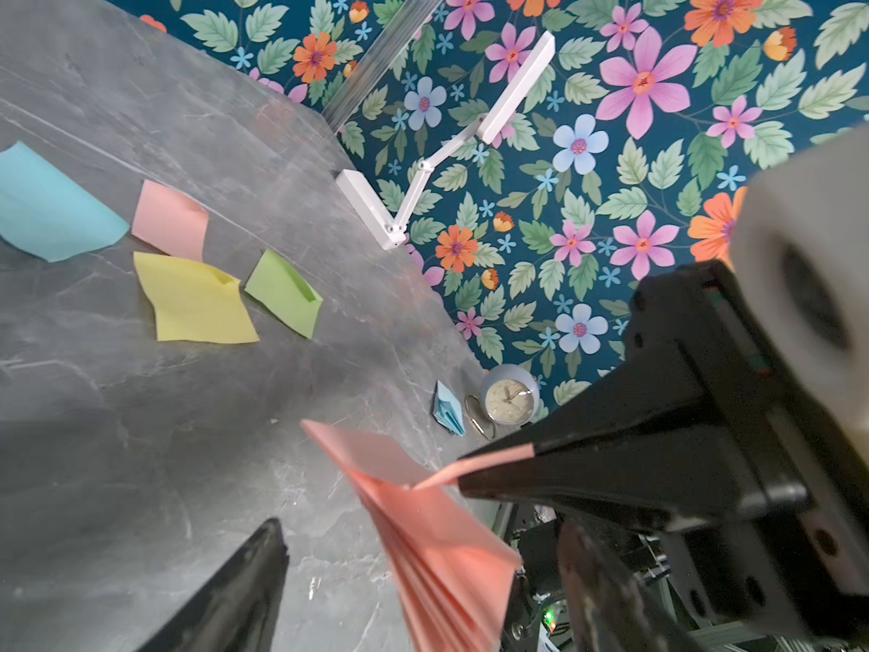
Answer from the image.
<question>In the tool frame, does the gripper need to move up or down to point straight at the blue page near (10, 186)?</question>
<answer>Up</answer>
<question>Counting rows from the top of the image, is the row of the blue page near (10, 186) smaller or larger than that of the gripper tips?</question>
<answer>Smaller</answer>
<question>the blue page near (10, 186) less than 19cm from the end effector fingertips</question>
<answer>No</answer>
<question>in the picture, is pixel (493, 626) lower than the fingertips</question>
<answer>Yes</answer>
